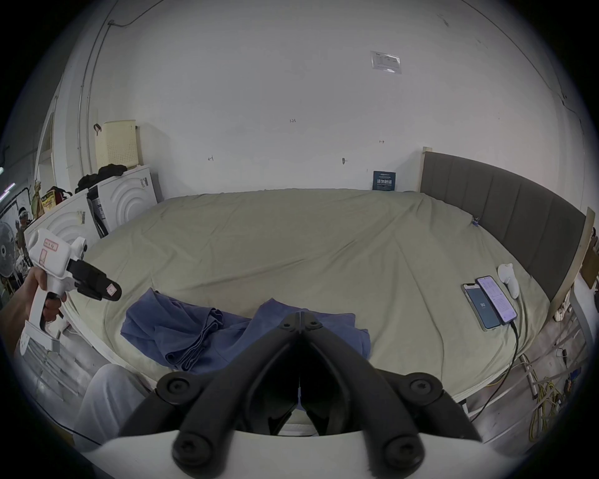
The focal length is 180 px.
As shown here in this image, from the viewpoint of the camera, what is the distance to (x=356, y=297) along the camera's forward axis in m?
0.330

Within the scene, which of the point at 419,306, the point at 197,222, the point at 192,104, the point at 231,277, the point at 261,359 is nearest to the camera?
the point at 261,359

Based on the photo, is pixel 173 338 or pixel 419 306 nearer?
pixel 173 338

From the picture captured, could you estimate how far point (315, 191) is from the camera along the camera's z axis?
103.6cm

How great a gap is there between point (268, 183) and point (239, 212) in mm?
550

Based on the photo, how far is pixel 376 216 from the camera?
65.4cm

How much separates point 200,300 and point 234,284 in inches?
3.36

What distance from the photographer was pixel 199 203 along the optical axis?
939mm

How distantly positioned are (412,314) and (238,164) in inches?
51.42

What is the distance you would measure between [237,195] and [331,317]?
0.988m

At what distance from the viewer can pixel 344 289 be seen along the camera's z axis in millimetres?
351

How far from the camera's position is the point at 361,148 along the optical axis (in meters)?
1.058

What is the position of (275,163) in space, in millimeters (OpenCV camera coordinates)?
(-169, -530, 1152)

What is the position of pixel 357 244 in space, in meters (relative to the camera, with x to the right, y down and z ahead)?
(0.166, 0.014, 0.493)

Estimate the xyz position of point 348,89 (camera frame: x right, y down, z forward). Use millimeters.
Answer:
(321, -990, 863)

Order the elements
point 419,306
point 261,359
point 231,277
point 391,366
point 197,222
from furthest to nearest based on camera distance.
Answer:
1. point 197,222
2. point 231,277
3. point 419,306
4. point 391,366
5. point 261,359

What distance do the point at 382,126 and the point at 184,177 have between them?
157.3 cm

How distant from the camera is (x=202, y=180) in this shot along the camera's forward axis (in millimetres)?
1232

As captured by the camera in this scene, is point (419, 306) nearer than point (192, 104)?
Yes

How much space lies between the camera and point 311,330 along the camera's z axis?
0.081 m

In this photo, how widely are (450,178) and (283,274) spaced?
1.004 m

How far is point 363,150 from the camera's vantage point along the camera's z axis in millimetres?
1064

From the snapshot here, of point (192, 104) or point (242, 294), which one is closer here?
point (242, 294)
